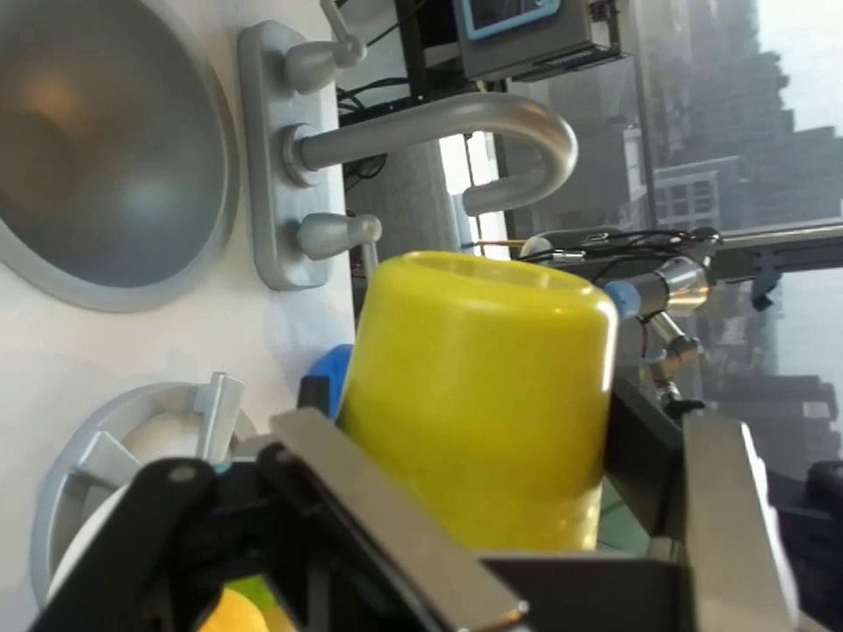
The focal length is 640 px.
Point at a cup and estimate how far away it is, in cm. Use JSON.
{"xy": [484, 387], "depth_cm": 11.9}
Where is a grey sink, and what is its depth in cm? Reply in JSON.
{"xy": [89, 166], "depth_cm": 29.7}
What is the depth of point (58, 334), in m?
0.264
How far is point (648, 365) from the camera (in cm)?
197.2
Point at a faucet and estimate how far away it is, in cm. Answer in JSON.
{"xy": [431, 132], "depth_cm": 33.2}
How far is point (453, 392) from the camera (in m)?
0.120
